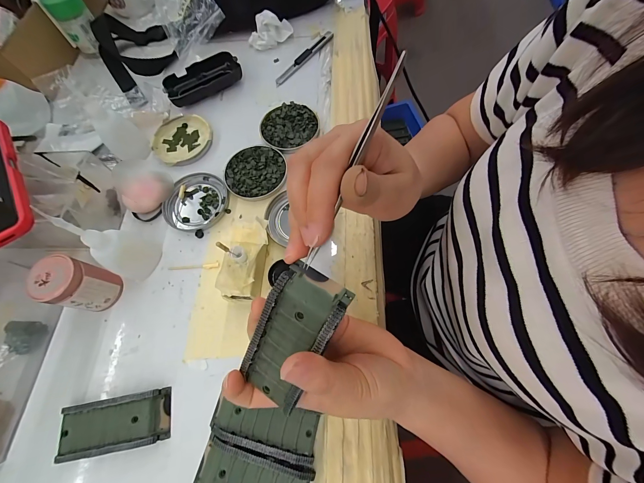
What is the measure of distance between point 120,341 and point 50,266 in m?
0.097

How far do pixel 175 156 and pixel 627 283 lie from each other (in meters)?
0.446

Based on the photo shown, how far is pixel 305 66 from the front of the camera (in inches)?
16.98

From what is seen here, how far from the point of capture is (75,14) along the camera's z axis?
426 mm

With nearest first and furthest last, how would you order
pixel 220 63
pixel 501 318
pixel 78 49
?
pixel 501 318 < pixel 220 63 < pixel 78 49

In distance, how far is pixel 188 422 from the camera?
261 mm

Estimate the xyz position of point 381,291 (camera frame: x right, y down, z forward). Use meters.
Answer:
(0.063, 0.053, 0.294)

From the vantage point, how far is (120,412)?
0.838 ft

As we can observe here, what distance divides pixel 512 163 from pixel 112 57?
22.15 inches

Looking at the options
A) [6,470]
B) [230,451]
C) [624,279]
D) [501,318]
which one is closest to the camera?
[624,279]

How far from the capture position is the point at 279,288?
165 mm

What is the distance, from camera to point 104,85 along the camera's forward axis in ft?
1.452

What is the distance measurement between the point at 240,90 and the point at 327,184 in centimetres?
35.9

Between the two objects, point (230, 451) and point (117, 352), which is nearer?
point (230, 451)

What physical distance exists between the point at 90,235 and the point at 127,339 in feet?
0.383

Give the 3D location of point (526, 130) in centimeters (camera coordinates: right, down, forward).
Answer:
(15.8, -8.5, 21.5)

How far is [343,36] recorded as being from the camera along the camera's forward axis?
44.8 centimetres

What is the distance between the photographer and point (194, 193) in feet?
1.167

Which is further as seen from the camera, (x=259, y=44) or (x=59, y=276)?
(x=259, y=44)

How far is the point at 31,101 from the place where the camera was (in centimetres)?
38.9

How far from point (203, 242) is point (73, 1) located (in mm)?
437

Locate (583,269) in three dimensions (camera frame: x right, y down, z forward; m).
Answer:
(0.156, 0.017, 0.166)

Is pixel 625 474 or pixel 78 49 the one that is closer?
pixel 625 474
